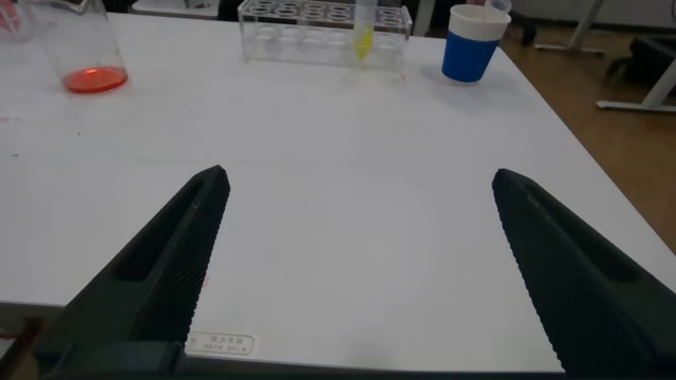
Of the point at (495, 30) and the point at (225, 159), the point at (495, 30) is higher.
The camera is twenty-two centimetres above the table.
